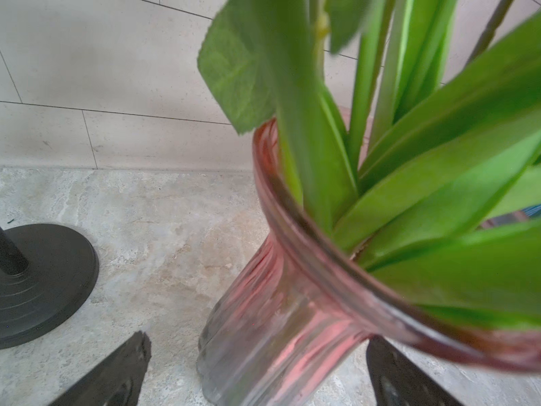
> What distance lies between the pink vase and the tips of the gripper?
about 2.7 cm
> How far from the tips of my gripper is the black stand at pixel 19,281?
about 23.6 cm
